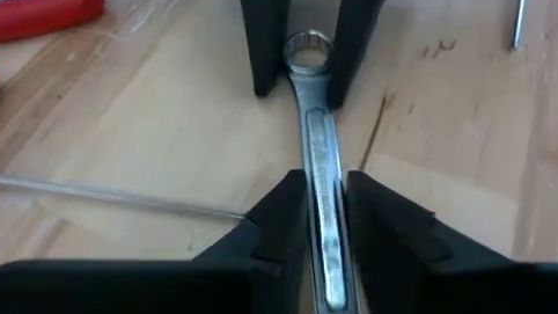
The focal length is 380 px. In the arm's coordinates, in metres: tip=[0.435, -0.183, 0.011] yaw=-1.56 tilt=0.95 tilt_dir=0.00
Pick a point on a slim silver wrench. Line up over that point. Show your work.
Slim silver wrench: pixel (317, 162)
Spot straight below the gripper: (325, 190)
Error right in the image: about -0.002 m
Error up in the image: about 0.010 m
Image right, in the arm's axes = (cos(yaw), sin(yaw)) = (cos(-1.56), sin(-1.56)) = (0.011, -1.000)
Image up, in the arm's axes = (-sin(yaw), cos(yaw)) = (1.000, 0.011)
Move = error right * image right + error up * image up = -0.002 * (0.011, -1.000) + 0.010 * (1.000, 0.011) = (0.010, 0.002) m
Goal = tip + move = (0.435, -0.183) + (0.010, 0.002) = (0.445, -0.181) m
Distance to move = sqrt(0.010^2 + 0.002^2) = 0.010 m
Lined up to begin with (within 0.02 m)? 0.010 < 0.02, so yes
